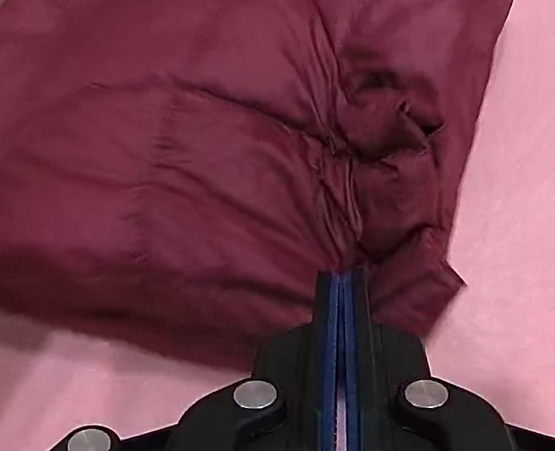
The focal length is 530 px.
Along the viewing direction, how far away is the spot at pixel (457, 49) (centimetres)? Digits only.
16.2
Distance of the spot at pixel (519, 78) from the lens (centimetres)? Digits only.
23.6
how far away is the spot at pixel (100, 244) from the camera in this shot
In centimetres, please. Digits only.
14.8
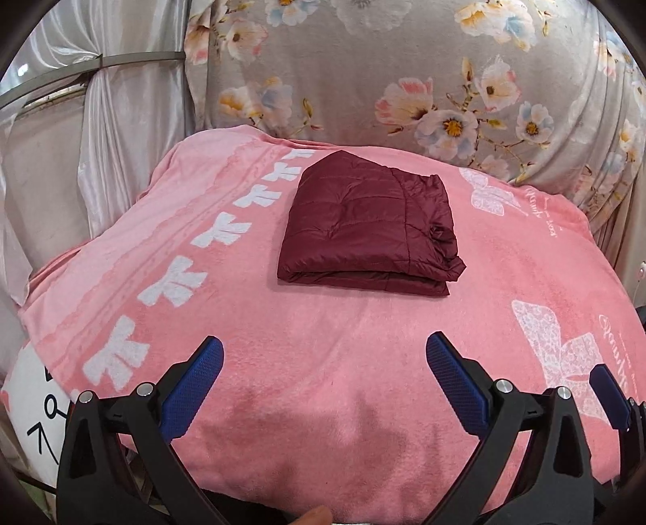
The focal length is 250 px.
Along the viewing direction, how far away is the spot at pixel (503, 348) (centimetres)? Digits only.
25.1
Distance of the spot at pixel (349, 318) from the lens (centimetres)? Digits only.
29.9
how far away is the spot at pixel (254, 255) from the camera in this shot
In centimetres, please. Digits only.
39.0
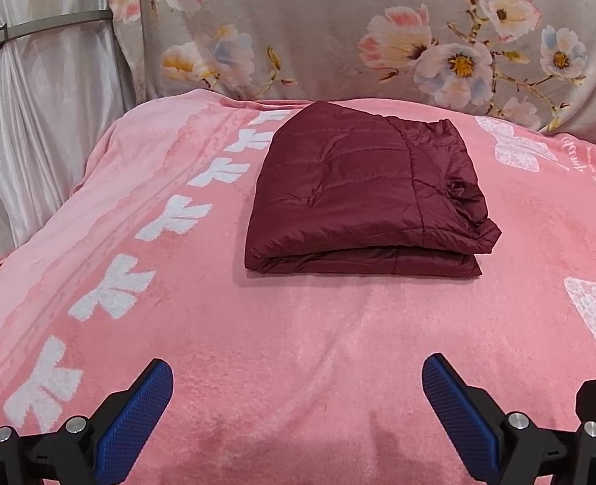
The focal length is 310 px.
Along the viewing direction, how far away is the spot at pixel (80, 422) (centimetres)? Digits only.
5.7
Distance of the spot at pixel (88, 201) from the lens (centimetres)? Digits only.
51.4
how far away is the spot at pixel (229, 45) from the camera in this shot
In centimetres, please. Digits only.
67.1
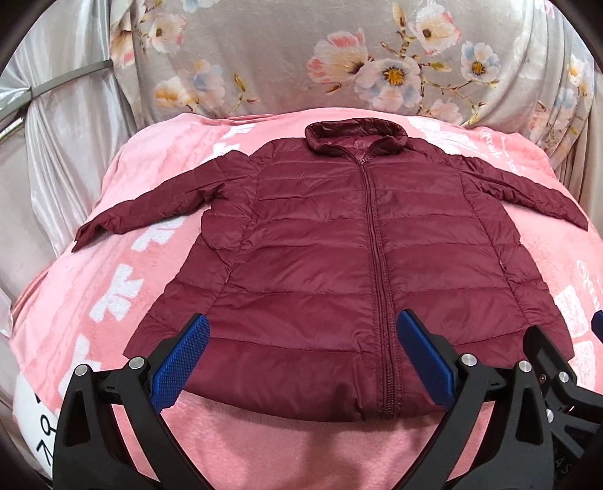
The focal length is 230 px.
Along the viewing direction, how far away is the spot at pixel (289, 144) (centimetres)? Digits only.
48.8
Distance of the spot at pixel (253, 171) from the lens (centimetres)? Digits only.
42.7
how far away is the spot at pixel (270, 264) from the camera in this shot
In centimetres, please. Digits only.
26.1
